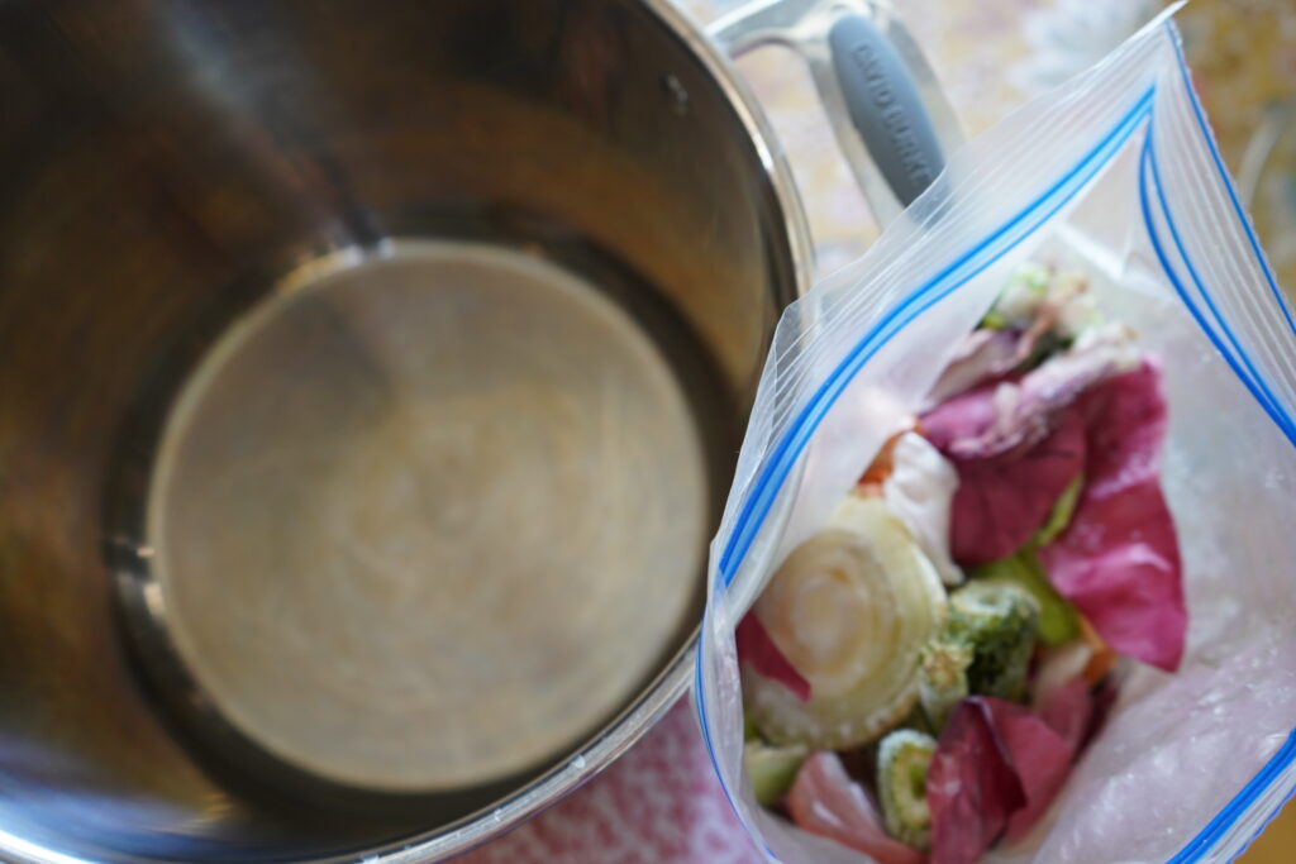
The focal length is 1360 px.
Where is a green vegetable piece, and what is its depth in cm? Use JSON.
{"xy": [994, 635], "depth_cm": 37.9}
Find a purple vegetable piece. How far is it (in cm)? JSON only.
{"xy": [1125, 526], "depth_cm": 39.8}
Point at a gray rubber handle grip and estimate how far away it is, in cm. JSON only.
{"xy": [885, 108], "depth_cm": 38.1}
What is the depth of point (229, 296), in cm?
52.8
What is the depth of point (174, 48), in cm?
45.1
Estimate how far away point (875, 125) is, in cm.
38.3
